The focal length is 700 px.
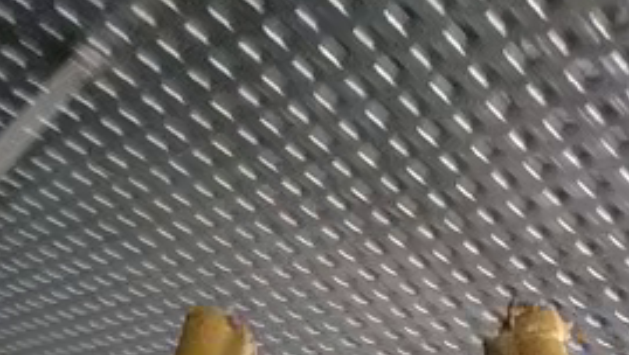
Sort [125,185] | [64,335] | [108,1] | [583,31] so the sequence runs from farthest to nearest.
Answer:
[64,335] > [125,185] > [108,1] > [583,31]

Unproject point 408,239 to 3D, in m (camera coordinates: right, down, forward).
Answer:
(0.037, 0.025, 0.279)

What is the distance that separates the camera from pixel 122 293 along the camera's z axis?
0.37m

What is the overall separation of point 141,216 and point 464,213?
0.15 m

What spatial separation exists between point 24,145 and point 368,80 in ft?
0.52

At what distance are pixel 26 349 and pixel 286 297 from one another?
212mm

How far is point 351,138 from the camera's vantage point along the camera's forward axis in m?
0.25

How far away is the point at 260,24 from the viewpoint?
237mm

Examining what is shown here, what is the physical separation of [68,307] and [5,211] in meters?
0.07

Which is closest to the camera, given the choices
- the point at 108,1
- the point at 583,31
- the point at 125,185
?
the point at 583,31

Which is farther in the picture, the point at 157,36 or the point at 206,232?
the point at 206,232

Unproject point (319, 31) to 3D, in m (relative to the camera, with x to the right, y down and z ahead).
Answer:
(0.002, -0.047, 0.231)

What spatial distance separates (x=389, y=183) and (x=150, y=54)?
0.321 ft

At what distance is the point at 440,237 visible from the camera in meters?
0.27

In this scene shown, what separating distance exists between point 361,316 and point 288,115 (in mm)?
113

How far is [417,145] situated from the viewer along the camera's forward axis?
248 millimetres

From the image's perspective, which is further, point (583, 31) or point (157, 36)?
point (157, 36)

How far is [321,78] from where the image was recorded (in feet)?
0.79

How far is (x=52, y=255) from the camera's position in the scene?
0.37 meters

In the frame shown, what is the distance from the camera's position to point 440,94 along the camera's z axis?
230 millimetres

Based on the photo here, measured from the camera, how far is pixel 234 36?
24.4 cm

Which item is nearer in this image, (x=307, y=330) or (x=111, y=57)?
(x=111, y=57)

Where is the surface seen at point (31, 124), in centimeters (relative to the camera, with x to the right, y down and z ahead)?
(-11.6, -2.1, 30.3)
